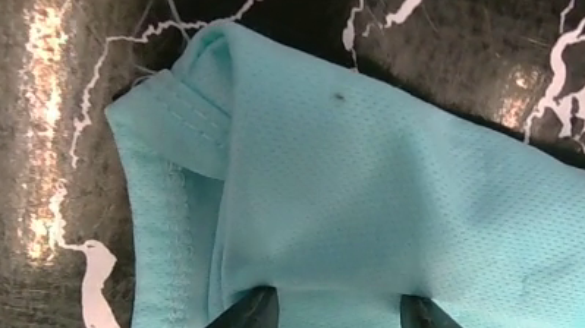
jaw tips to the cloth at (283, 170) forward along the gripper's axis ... 1 centimeter
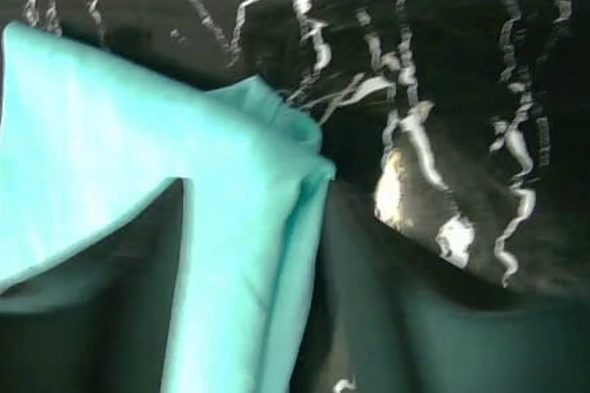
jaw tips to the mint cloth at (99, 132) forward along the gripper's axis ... 8 centimeters
